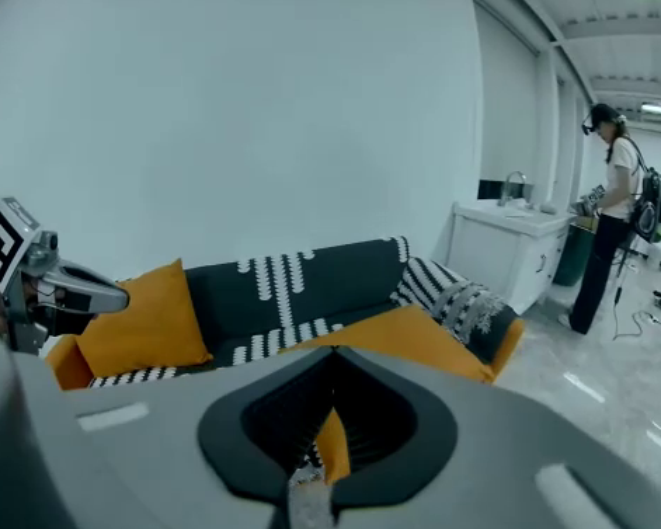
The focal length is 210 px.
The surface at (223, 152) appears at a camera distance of 0.655 m.
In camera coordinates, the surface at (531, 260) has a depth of 0.842 m.
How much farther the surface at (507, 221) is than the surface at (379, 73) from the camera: 0.124 m.
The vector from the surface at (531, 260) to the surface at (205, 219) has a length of 1.521 m.
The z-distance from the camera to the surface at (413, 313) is 0.702 m.
